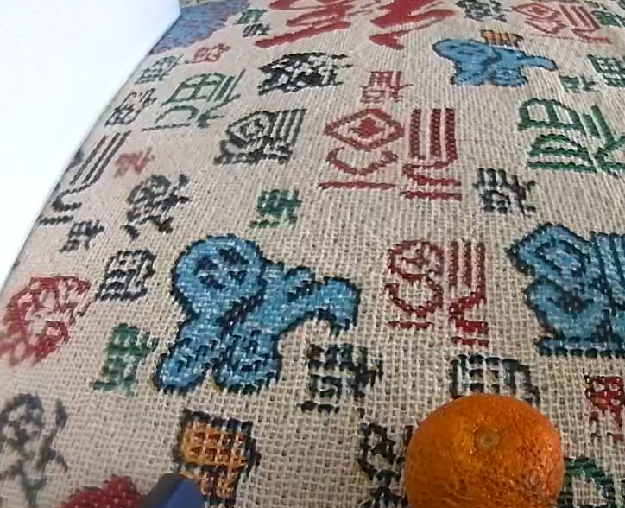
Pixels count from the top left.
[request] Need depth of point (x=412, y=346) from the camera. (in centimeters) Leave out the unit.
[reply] 13.3
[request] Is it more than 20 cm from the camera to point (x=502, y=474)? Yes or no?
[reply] no
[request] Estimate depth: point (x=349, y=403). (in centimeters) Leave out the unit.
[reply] 12.6
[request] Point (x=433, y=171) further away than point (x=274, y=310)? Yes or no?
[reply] yes
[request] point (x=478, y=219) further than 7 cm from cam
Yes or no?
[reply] yes
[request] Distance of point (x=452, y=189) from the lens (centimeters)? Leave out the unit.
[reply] 17.6
